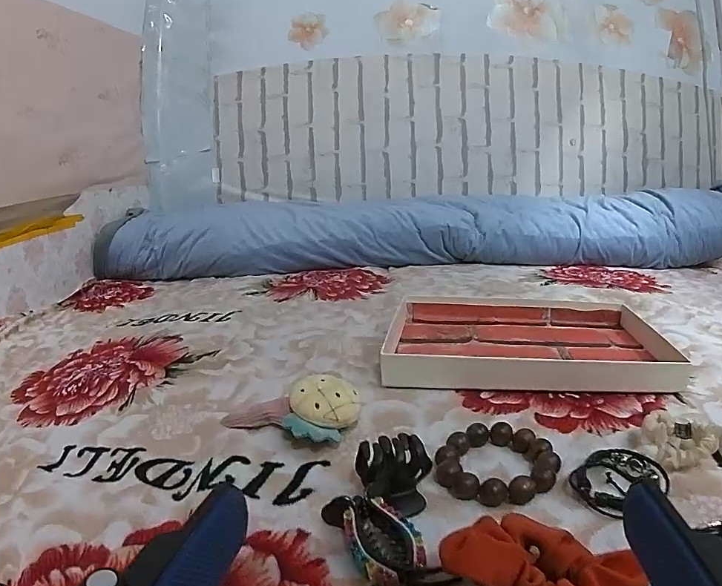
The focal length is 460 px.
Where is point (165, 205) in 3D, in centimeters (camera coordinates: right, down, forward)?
(-69.0, -31.8, 149.0)

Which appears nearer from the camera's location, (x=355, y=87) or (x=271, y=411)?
(x=271, y=411)

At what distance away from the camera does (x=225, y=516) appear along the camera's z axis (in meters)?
0.10

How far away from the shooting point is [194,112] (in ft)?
4.67

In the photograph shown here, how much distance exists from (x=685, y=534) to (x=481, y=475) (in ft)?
0.83

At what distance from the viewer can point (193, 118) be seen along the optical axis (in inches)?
56.32

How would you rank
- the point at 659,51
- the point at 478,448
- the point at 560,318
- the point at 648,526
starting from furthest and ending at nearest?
the point at 659,51 > the point at 560,318 > the point at 478,448 > the point at 648,526

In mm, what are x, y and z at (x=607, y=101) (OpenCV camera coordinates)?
(802, -692, 1312)

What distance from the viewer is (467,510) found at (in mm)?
268

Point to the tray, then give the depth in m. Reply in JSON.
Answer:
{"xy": [533, 373], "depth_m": 0.416}

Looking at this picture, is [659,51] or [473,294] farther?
[659,51]

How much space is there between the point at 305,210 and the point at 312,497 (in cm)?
94.0

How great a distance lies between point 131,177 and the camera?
1320 mm

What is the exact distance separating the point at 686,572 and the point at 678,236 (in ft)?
3.84

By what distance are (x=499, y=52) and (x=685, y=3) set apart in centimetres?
83.0

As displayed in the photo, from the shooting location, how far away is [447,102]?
1.38 meters

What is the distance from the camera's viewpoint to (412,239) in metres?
1.05

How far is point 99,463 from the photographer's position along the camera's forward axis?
1.104 feet

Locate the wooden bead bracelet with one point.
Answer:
(496,464)
